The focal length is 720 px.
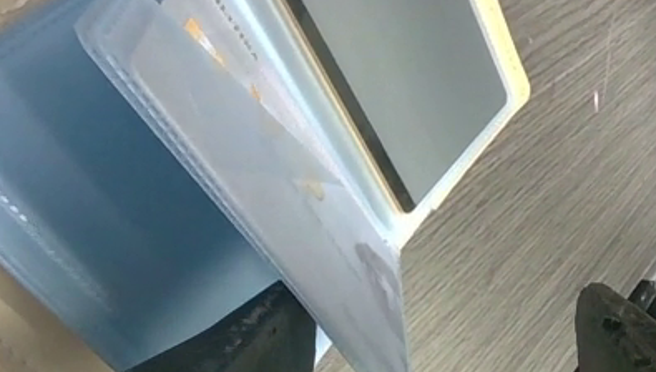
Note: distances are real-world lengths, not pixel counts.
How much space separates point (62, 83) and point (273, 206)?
4.1 cm

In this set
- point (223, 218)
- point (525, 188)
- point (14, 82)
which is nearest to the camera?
point (14, 82)

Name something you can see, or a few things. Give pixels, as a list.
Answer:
- clear sleeve (283, 205)

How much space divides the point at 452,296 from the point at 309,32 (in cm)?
9.7

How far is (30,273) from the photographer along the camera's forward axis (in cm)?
12.8

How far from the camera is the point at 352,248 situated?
14.8 centimetres

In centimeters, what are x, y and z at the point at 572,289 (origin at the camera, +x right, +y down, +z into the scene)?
(9.7, 4.1, 27.3)

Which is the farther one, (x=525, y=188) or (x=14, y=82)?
(x=525, y=188)

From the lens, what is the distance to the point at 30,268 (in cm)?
12.8

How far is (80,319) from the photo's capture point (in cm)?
13.5

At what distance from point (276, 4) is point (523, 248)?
0.435ft

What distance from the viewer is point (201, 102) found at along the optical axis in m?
0.119

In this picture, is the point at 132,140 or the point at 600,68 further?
the point at 600,68

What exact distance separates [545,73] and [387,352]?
0.462ft

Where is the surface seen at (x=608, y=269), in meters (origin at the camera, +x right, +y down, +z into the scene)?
(0.121, 0.036, 0.294)

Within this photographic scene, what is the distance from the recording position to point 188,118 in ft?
0.372

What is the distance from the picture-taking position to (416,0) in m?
0.189

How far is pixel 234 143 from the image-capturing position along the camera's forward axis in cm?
12.2
